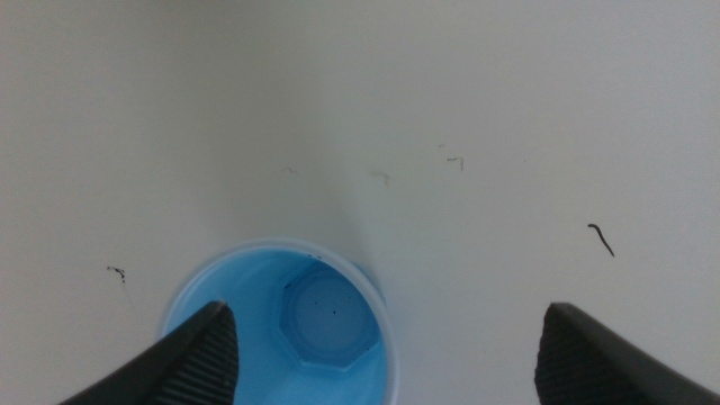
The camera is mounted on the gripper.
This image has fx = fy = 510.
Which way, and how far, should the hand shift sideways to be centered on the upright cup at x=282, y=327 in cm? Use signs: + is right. -4.2
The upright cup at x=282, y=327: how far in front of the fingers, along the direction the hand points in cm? 9.8
